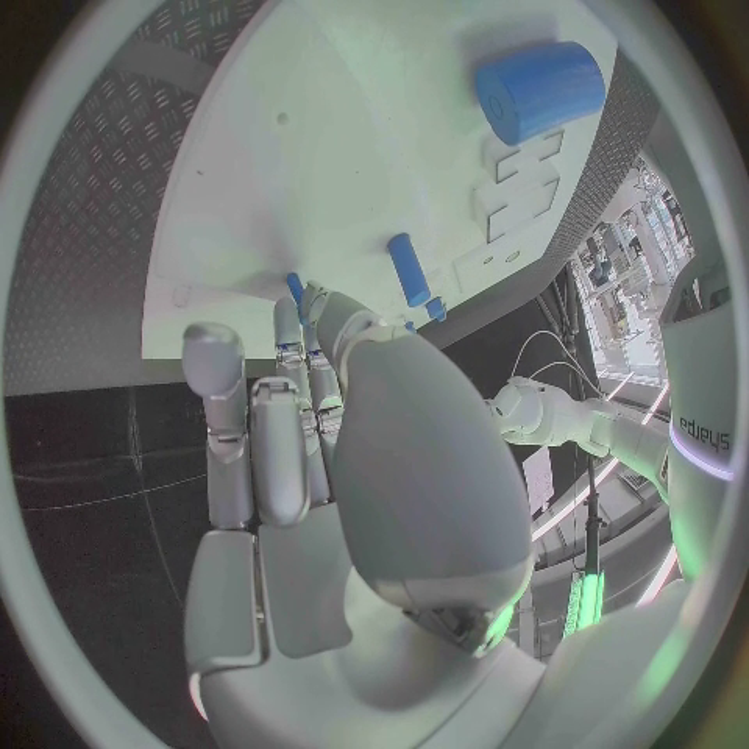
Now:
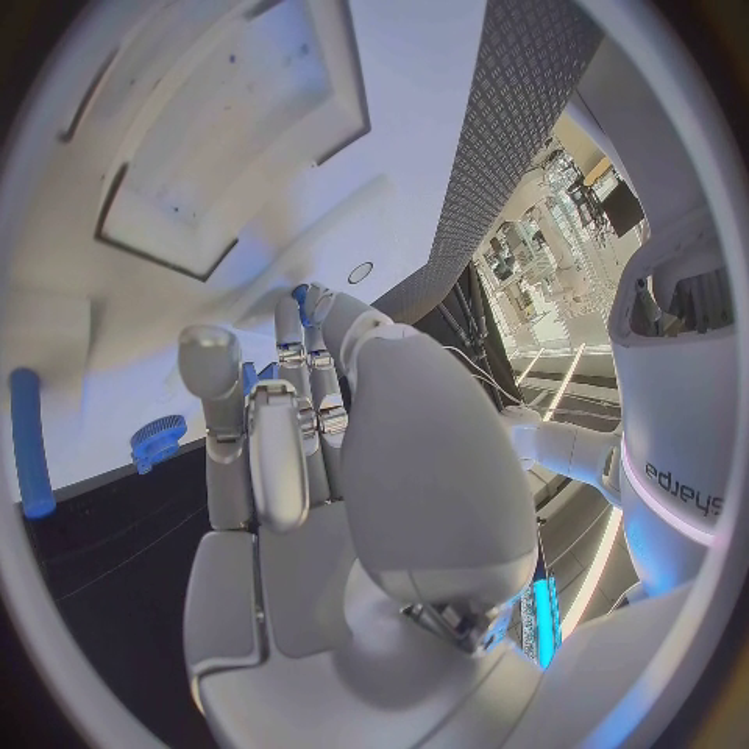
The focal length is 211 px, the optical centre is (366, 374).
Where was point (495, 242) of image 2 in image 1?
[592, 243]
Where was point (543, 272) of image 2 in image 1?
[639, 284]
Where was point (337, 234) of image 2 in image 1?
[514, 236]
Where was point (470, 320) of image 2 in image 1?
[564, 317]
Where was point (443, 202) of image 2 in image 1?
[559, 222]
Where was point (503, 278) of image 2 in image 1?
[598, 284]
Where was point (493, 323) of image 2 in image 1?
[585, 329]
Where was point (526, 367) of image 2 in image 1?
[614, 389]
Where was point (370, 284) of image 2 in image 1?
[510, 266]
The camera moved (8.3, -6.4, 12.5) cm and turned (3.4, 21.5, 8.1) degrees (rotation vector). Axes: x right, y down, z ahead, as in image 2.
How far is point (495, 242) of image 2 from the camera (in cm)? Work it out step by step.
Match in image 1: (592, 243)
Lens distortion: too large to triangulate
Depth ≈ 286.0 cm
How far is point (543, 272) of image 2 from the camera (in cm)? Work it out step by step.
Match in image 1: (639, 284)
Lens distortion: too large to triangulate
Depth ≈ 244.0 cm
